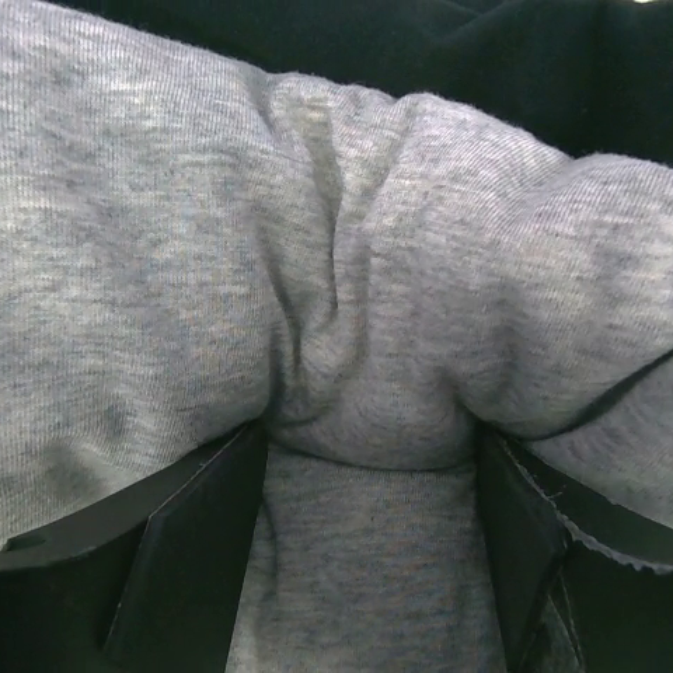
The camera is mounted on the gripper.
Measured against the claw, the grey cloth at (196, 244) lies left.
Seen from the camera, the grey cloth lies at a depth of 106 mm.
